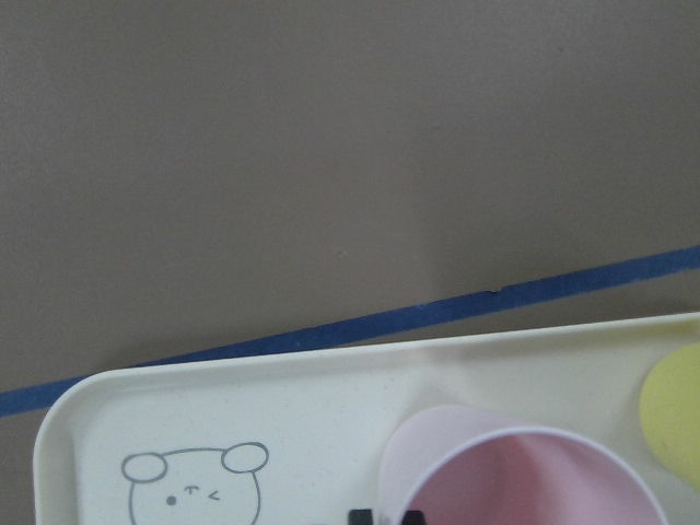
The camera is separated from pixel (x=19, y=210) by 21.7 cm.
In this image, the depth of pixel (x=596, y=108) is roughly 22.6 cm.
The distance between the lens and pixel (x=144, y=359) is 21.3 cm.
